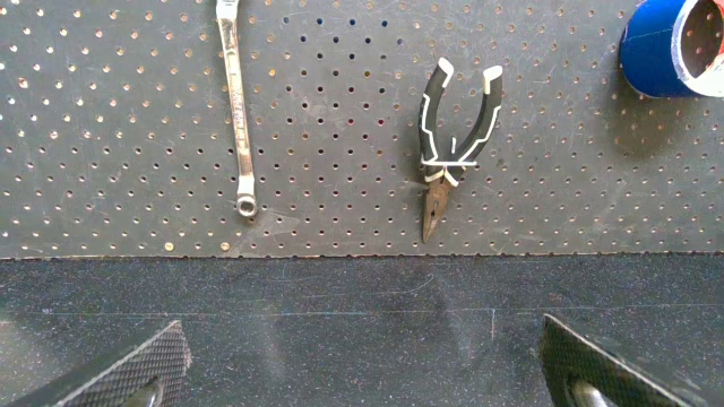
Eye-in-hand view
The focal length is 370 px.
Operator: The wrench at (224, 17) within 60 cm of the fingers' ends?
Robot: yes
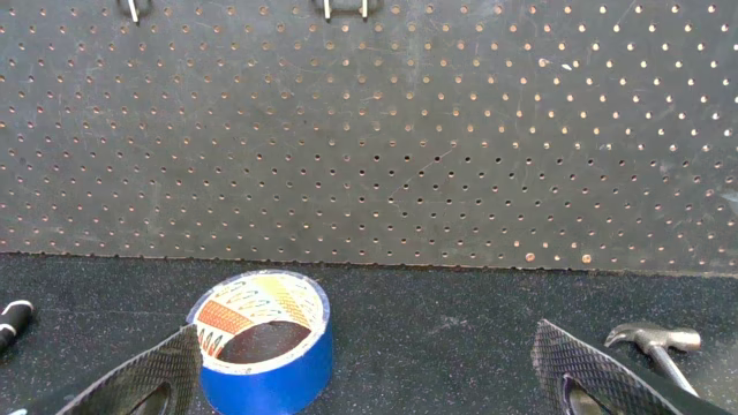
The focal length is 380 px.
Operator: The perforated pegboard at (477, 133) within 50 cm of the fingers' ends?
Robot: yes
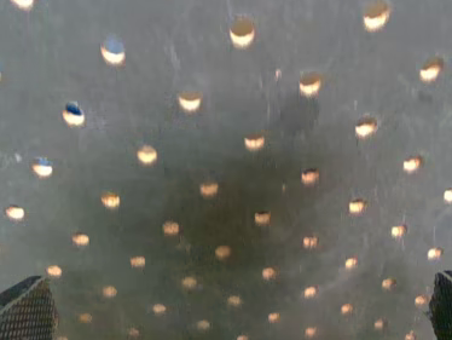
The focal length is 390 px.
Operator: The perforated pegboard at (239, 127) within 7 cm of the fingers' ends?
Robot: yes
